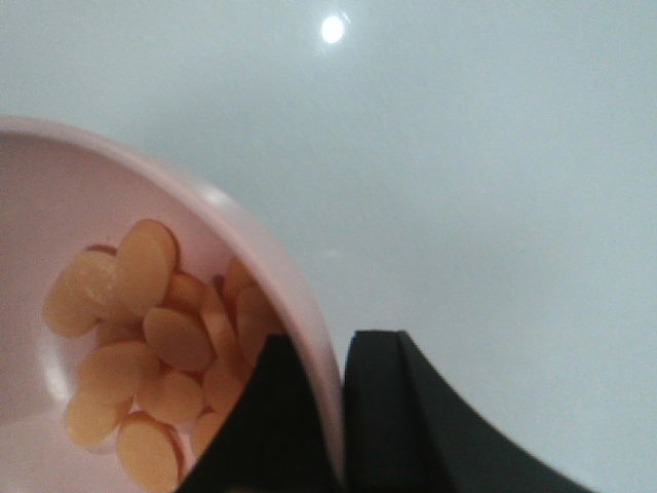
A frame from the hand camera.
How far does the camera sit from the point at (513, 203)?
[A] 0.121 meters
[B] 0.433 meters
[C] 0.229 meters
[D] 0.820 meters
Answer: [C]
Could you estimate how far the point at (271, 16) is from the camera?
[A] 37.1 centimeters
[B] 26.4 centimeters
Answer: [B]
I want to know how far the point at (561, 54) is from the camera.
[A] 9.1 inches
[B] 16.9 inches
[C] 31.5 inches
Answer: [A]
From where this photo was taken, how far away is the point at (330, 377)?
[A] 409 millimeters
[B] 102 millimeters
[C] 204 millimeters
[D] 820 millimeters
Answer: [B]
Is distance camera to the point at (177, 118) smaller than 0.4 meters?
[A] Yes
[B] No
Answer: [A]
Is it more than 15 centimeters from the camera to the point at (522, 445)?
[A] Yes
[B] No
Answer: [A]
